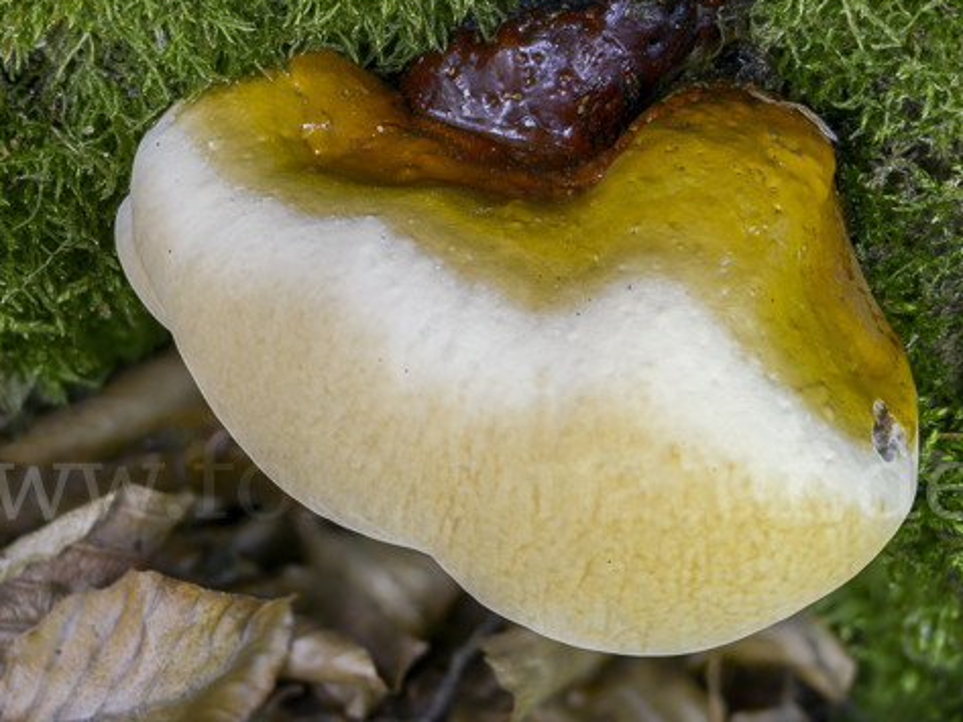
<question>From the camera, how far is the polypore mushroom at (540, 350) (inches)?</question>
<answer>Close to 6.7 inches.</answer>
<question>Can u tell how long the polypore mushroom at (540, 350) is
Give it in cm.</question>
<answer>Maybe 13.0 centimeters.</answer>
